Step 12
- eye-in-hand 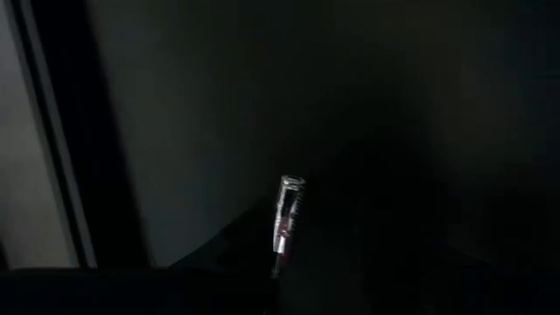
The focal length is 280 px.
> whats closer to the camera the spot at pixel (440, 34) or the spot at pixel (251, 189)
spot at pixel (440, 34)
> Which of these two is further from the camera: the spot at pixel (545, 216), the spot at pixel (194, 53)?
spot at pixel (194, 53)
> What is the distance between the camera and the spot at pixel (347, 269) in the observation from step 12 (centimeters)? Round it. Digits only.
12
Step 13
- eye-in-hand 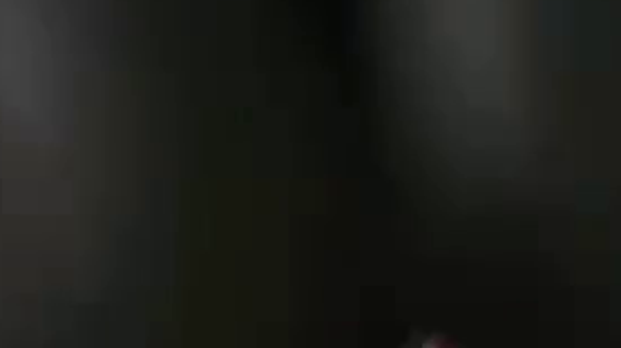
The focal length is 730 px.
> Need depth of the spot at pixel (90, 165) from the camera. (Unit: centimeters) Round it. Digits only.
30
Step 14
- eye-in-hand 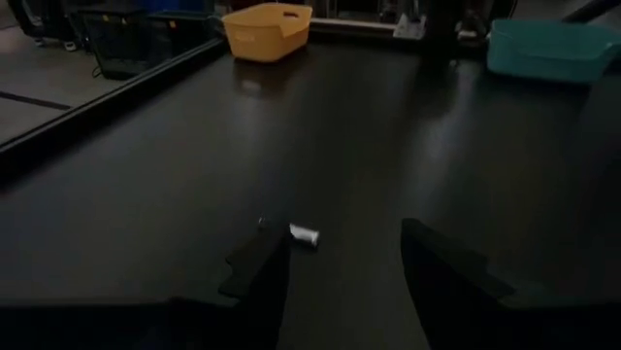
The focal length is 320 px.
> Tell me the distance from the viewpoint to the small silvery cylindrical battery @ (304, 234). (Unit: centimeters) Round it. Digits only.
22
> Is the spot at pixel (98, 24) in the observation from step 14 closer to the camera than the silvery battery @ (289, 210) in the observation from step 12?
Nope.
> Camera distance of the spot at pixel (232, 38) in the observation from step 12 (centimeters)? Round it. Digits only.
12
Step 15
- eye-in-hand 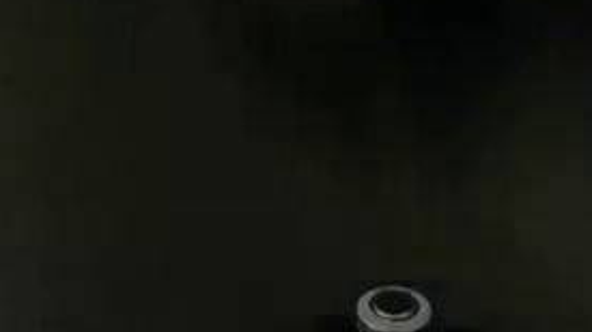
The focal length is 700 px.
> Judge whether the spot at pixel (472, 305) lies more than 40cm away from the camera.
Nope.
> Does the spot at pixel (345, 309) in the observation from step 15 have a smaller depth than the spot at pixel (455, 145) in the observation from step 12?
Nope.
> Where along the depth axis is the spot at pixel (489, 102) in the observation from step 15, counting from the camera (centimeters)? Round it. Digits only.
19
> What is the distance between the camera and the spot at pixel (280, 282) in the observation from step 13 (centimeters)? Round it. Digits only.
24
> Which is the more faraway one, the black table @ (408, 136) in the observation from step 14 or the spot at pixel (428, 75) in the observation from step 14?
spot at pixel (428, 75) in the observation from step 14
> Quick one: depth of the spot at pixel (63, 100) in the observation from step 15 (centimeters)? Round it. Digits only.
23
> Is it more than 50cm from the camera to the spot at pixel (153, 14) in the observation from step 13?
Nope.
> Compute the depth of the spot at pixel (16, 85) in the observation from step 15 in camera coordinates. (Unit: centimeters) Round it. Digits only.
24
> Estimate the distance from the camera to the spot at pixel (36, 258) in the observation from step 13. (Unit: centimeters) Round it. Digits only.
27
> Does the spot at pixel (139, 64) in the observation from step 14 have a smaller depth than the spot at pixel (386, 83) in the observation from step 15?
Nope.
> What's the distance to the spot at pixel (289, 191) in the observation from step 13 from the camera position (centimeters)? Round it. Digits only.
27
